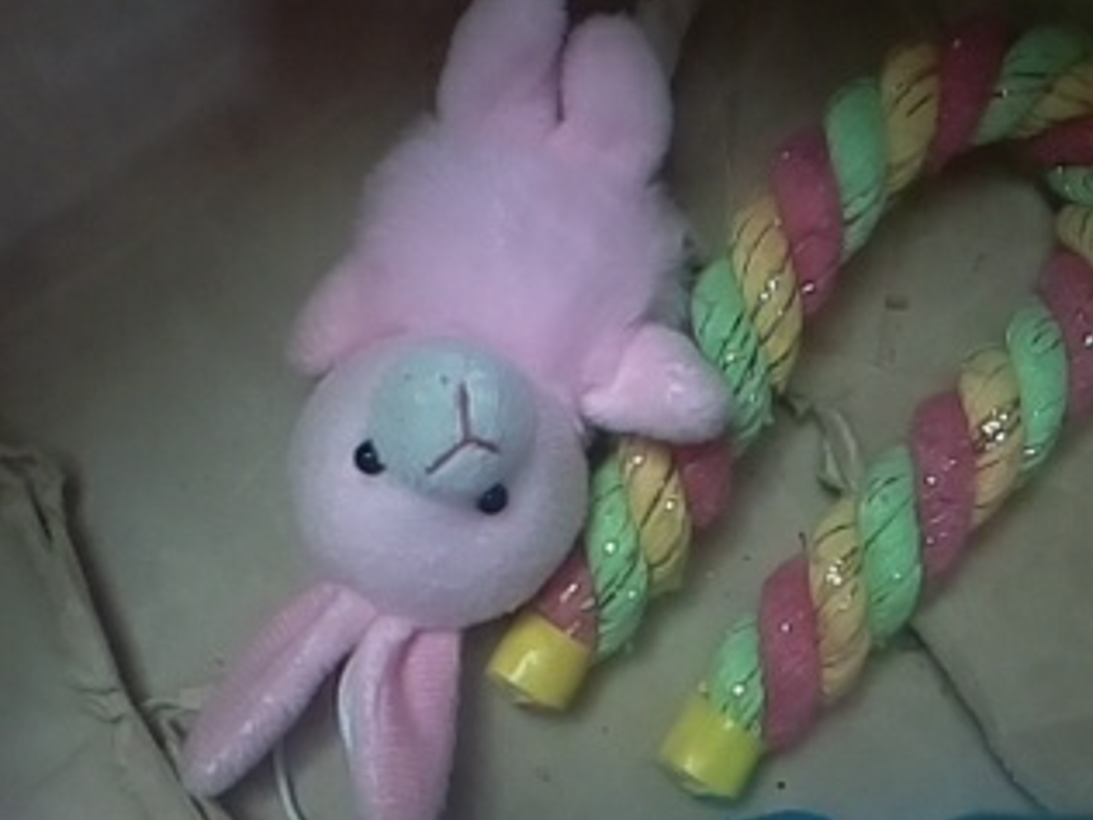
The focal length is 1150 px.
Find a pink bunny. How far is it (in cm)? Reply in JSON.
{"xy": [499, 299], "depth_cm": 14.0}
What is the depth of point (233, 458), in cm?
16.3
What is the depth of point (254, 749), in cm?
14.9
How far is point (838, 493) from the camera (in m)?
0.167
